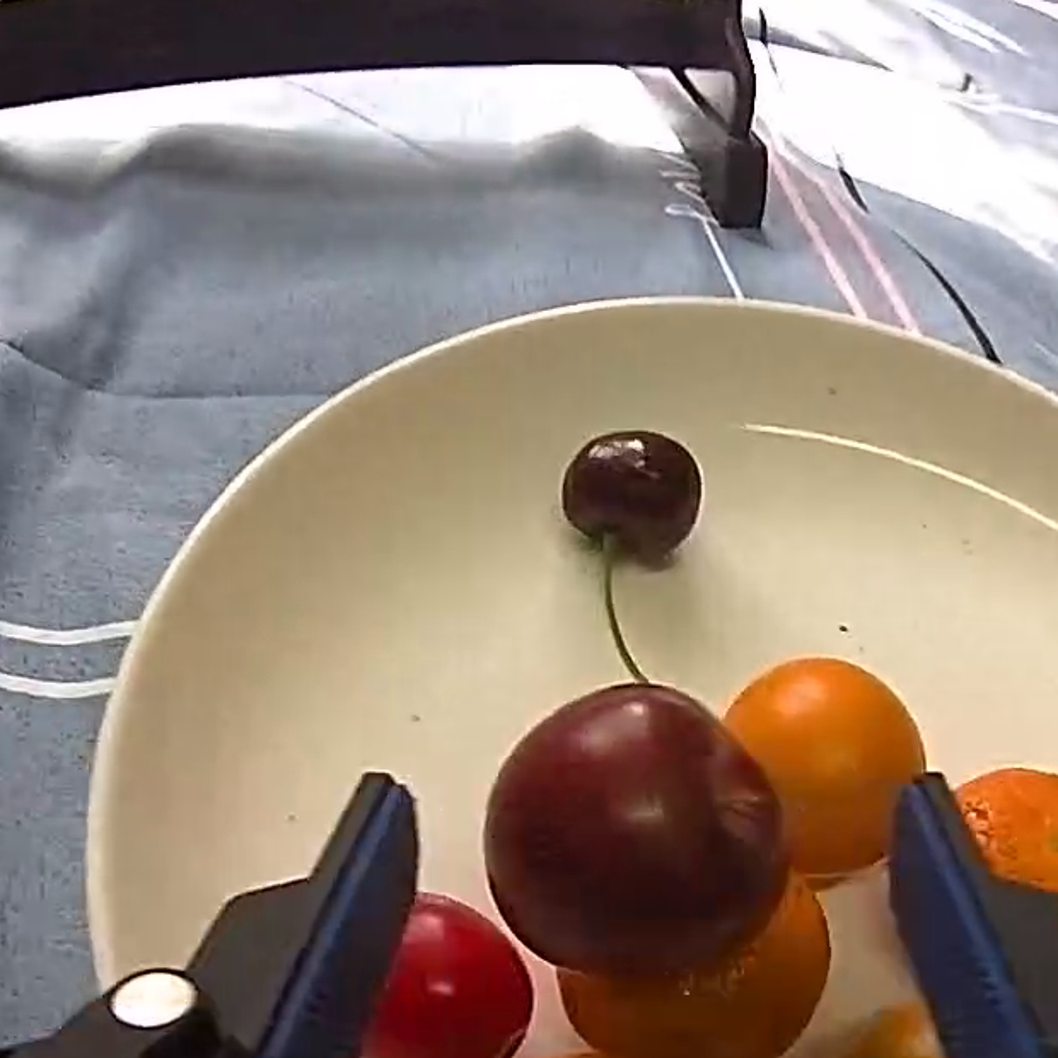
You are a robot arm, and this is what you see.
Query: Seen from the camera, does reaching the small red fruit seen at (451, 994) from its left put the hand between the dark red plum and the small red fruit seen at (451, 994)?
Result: No.
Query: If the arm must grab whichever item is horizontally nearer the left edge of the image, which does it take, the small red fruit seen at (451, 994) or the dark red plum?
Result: The small red fruit.
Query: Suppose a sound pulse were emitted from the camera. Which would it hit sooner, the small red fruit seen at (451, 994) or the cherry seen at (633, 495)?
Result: The small red fruit.
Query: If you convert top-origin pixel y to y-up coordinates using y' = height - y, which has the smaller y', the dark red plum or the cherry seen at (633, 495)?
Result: The dark red plum.
